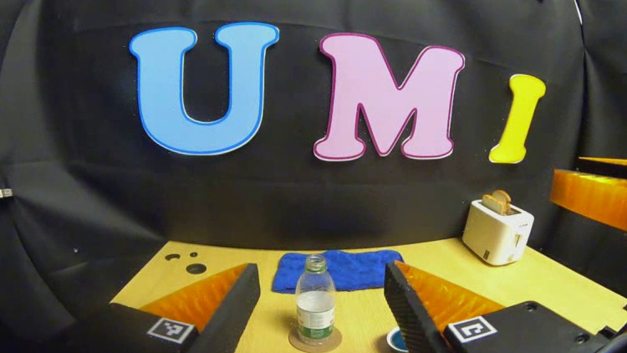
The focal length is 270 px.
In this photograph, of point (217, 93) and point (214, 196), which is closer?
point (217, 93)

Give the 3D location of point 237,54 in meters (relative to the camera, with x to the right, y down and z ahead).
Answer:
(-0.153, -0.266, 0.467)

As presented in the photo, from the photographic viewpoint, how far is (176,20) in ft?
1.388

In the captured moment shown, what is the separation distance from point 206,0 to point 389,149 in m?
0.546

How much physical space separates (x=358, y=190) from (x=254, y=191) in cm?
23.7

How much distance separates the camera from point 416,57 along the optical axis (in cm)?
50.2

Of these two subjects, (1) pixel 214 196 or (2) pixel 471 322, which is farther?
(1) pixel 214 196

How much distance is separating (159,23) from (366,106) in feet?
1.645

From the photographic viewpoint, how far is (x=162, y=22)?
1.376ft

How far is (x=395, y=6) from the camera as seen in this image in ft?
1.481

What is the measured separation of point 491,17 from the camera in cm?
46.3

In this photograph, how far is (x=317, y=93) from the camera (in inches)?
20.38

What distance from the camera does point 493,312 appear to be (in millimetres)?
72

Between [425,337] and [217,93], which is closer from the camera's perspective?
[425,337]

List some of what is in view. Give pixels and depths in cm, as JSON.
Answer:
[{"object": "round coaster", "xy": [322, 348], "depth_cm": 37.1}]

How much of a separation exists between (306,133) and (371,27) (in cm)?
29.1

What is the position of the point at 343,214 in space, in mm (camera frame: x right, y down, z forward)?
(71, 107, 655)

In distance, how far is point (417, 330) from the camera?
0.087 m
